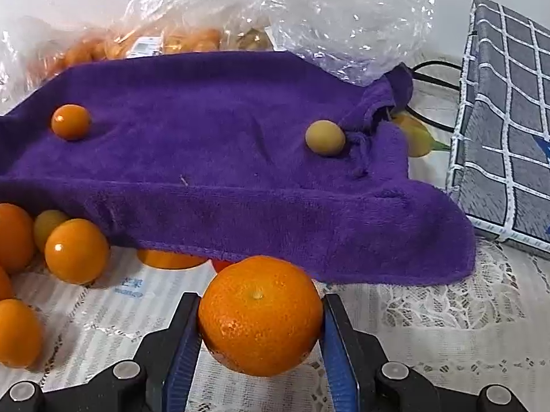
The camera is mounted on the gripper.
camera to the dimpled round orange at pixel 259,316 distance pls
Approximately 3.9 inches
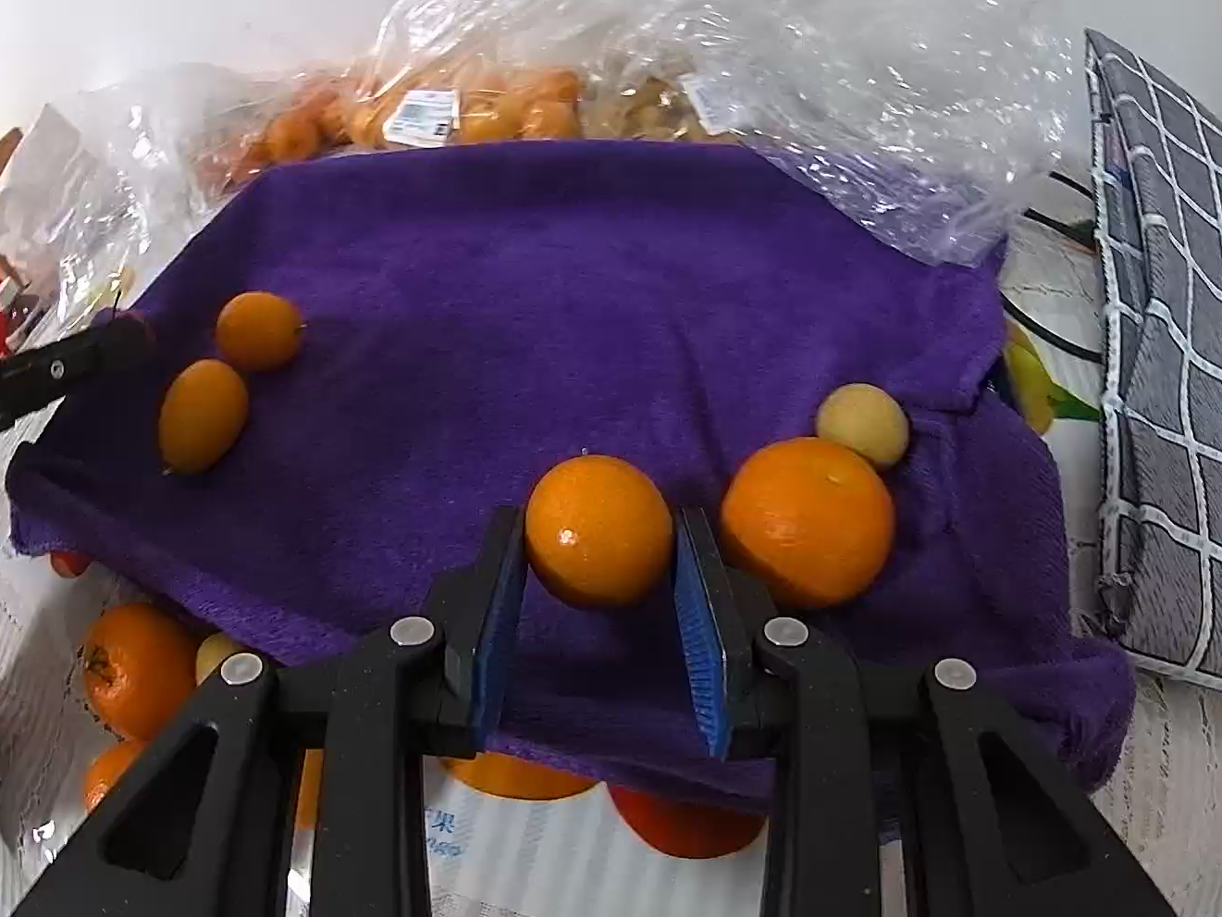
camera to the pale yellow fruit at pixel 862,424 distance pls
Approximately 5.3 inches
